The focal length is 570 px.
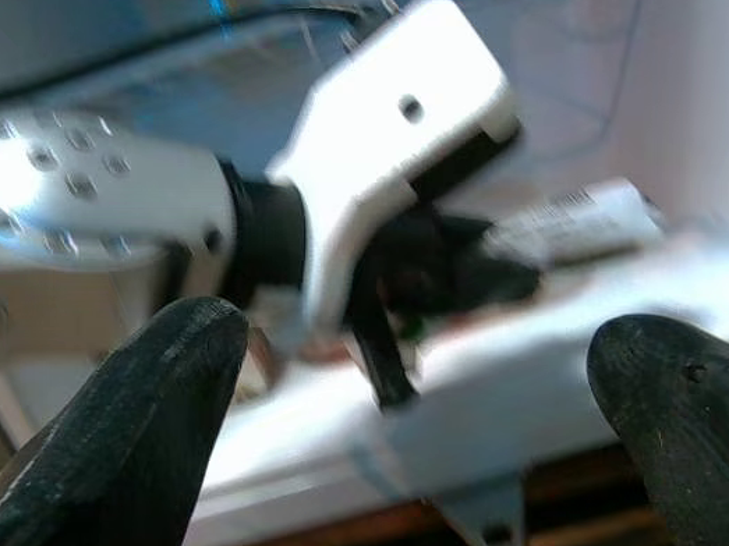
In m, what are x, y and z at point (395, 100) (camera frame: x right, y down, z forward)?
(0.008, -0.043, 0.140)

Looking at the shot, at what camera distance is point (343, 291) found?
16.6cm

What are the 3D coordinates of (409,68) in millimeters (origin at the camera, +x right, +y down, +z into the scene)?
(11, -50, 139)

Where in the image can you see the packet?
(583, 222)

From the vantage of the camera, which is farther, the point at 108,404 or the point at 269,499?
the point at 269,499

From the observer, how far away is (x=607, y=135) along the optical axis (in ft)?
1.235

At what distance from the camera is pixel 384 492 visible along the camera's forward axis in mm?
229

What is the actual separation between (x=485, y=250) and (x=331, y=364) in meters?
0.119

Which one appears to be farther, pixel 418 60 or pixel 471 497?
pixel 471 497

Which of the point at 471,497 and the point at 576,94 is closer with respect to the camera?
the point at 471,497

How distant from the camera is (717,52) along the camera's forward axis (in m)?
0.261

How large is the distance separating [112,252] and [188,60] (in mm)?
207

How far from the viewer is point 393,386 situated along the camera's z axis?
19.7 cm

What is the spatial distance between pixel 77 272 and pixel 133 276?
1.2 cm

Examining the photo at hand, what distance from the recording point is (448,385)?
25.0cm

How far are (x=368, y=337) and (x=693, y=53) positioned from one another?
229 millimetres

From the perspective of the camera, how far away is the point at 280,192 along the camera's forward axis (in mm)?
164

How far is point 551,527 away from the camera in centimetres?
21.1
